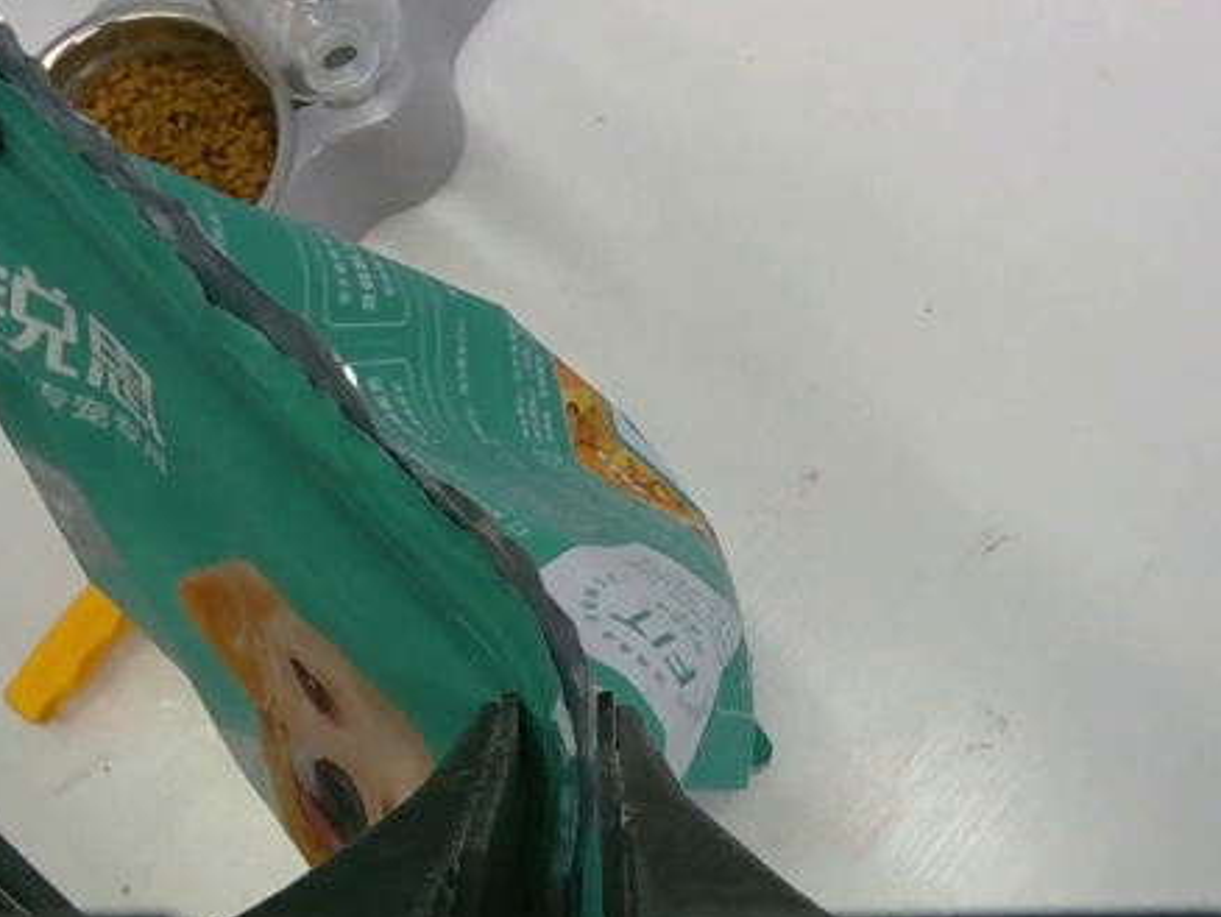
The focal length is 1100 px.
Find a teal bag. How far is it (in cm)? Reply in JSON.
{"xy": [374, 519], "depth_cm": 15.1}
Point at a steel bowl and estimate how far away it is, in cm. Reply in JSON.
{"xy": [140, 32], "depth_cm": 48.4}
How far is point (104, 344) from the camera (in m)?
0.18
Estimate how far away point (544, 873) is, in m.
0.14
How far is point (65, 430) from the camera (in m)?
0.21
